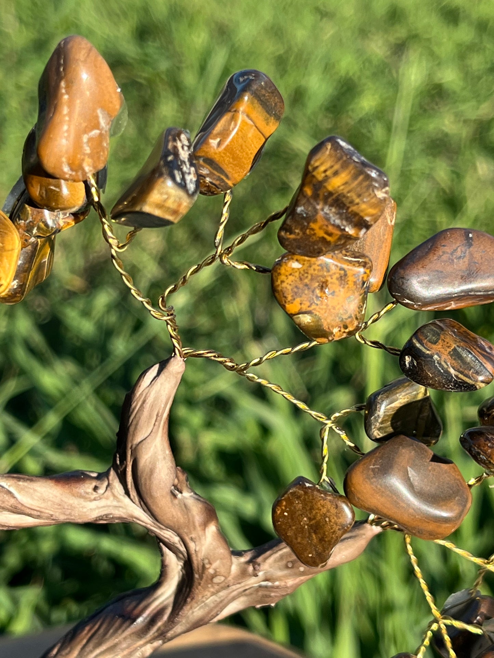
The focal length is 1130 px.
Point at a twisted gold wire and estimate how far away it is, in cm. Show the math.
Position in the image: (126, 276)
Edge pixels: (88, 178), (182, 356)
Span in the image = sqrt((182 - 88)^2 + (356 - 178)^2) = 201 px
Physical span: about 2.6 cm
Depth = focal length * physical span / span in the image = 1130 * 2.6 / 201 = 14.6 cm
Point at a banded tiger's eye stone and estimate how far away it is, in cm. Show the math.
Position in the image: (76, 110)
Edge pixels: (70, 180), (81, 37)
Span in the image = sqrt((81 - 70)^2 + (180 - 37)^2) = 143 px
Physical span: about 1.7 cm
Depth = focal length * physical span / span in the image = 1130 * 1.7 / 143 = 13.4 cm
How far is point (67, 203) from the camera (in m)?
0.142
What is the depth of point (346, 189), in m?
0.136
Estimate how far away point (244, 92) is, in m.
0.141
